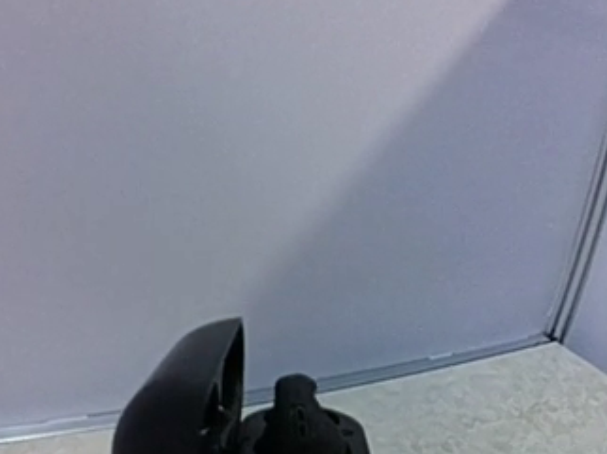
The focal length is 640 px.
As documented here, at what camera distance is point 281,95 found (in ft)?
2.046

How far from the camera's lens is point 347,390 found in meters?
0.753

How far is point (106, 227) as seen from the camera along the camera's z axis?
0.577 meters

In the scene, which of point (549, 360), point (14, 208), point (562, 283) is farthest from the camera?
point (562, 283)

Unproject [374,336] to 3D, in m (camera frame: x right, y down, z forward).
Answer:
(0.091, 0.140, 0.815)

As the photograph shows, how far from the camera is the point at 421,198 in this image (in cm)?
77.3

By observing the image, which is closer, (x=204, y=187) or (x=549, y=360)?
(x=204, y=187)

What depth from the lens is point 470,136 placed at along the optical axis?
0.781 meters

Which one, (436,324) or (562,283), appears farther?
(562,283)

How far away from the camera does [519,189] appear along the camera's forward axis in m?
0.870

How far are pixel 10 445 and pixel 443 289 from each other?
0.579m

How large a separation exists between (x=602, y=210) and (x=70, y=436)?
85.6 centimetres

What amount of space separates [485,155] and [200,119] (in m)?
0.395

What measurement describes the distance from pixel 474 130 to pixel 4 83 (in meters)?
0.547

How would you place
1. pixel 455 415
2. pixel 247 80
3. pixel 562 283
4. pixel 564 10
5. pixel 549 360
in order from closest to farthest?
pixel 247 80 < pixel 455 415 < pixel 564 10 < pixel 549 360 < pixel 562 283

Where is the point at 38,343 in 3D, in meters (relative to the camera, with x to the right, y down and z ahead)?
(-0.257, 0.112, 0.579)

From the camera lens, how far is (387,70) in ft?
2.227

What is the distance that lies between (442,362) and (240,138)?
1.453 ft

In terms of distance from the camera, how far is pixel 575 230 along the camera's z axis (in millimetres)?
991

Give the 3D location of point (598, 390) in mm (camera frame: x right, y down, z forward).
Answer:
(431, 235, 848)

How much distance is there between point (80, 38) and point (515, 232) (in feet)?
2.153

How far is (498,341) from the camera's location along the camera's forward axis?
98.1cm

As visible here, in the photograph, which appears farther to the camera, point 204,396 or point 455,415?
point 455,415
